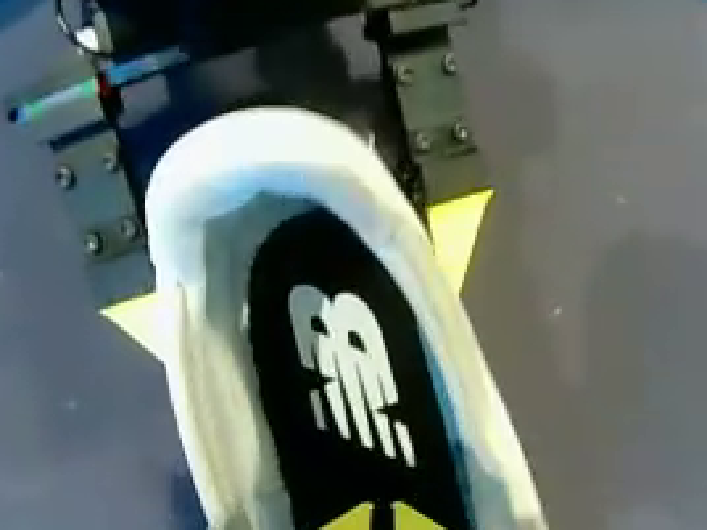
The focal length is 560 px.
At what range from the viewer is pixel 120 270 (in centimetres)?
14.6

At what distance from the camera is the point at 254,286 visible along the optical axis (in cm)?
16.7

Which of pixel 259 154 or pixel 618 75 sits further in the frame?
pixel 618 75

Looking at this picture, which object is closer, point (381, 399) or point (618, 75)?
point (381, 399)

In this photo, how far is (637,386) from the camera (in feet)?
0.671

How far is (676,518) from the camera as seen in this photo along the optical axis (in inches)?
7.85

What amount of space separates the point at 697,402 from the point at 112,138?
0.803 feet

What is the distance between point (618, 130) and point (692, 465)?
152 millimetres

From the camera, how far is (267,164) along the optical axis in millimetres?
90

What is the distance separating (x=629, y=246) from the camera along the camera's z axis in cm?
21.0

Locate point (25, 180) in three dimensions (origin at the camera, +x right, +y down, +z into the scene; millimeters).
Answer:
(-140, -38, 205)

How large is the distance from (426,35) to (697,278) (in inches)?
6.29

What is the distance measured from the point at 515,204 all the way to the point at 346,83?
0.082m

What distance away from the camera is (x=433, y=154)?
0.155 meters

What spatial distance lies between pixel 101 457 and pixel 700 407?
0.833 ft

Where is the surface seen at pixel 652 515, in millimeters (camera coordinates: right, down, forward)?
(130, 108, 199)

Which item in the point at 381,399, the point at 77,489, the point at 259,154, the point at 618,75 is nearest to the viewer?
the point at 259,154

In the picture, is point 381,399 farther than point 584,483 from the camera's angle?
No

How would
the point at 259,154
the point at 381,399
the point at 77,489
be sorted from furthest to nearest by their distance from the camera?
the point at 77,489 → the point at 381,399 → the point at 259,154

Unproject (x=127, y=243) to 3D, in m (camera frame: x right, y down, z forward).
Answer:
(-0.062, -0.006, 0.145)

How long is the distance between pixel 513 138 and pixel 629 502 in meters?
0.161

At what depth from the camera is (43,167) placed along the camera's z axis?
20.6 centimetres

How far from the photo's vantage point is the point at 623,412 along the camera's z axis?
0.667 ft
